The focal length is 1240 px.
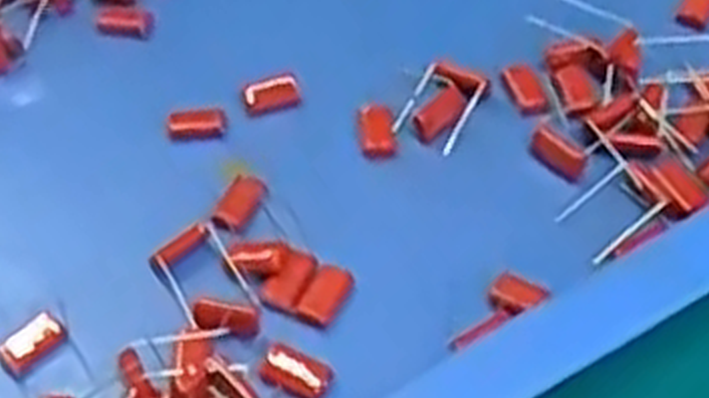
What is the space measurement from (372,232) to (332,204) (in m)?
0.01

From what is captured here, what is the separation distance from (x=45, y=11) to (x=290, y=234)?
0.12m

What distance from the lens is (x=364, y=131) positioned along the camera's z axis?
1.081 feet

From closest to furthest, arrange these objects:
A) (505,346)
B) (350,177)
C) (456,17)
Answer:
(505,346) < (350,177) < (456,17)

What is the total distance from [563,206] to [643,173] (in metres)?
0.02

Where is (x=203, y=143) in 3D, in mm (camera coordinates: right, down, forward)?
(-41, -15, 332)

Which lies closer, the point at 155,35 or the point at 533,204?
the point at 533,204

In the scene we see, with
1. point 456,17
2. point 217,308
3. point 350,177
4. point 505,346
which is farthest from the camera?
point 456,17

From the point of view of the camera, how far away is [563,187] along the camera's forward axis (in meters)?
0.32

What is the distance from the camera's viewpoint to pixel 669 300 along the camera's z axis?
258 mm

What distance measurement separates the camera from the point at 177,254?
30.6cm

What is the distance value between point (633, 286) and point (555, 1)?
13.1cm

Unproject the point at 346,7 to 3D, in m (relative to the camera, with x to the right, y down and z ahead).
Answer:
(-0.002, -0.057, 0.368)

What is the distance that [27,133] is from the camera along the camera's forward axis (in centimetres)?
33.9

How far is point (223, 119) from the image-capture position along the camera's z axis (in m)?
0.34

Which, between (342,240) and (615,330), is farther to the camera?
(342,240)

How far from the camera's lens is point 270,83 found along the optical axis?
337 millimetres

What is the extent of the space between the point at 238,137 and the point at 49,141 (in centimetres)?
5.3

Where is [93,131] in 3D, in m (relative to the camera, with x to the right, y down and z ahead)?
(-0.072, -0.019, 0.340)

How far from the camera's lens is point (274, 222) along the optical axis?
313 millimetres

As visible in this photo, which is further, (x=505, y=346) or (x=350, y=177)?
(x=350, y=177)

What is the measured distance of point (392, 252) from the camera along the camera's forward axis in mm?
311
